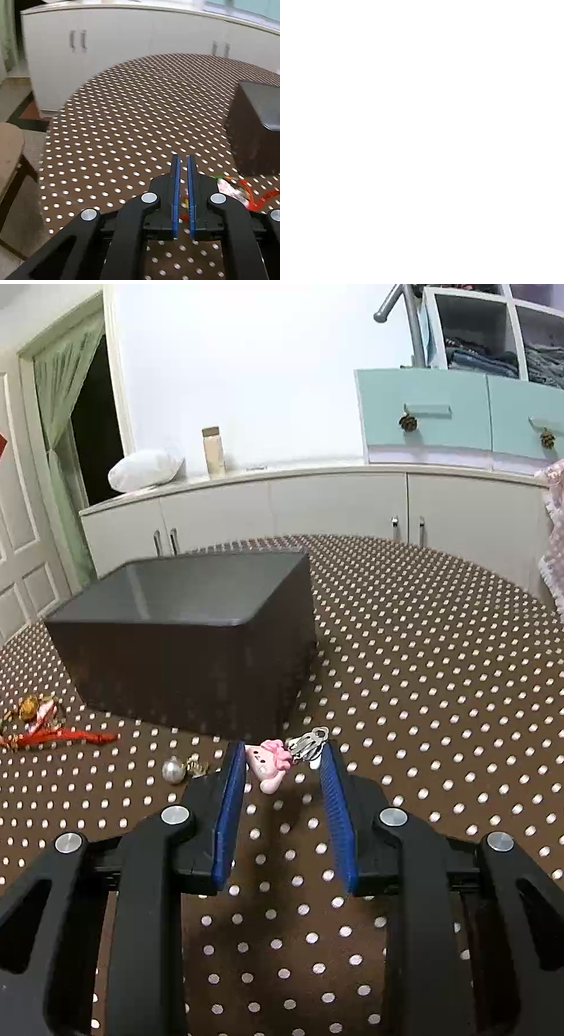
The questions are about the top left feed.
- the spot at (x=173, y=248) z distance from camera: 13.5cm
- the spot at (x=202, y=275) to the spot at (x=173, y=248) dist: 3.2cm
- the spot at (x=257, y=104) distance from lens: 21.8cm
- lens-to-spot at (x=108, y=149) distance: 20.9cm
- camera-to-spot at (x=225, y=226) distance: 6.2cm
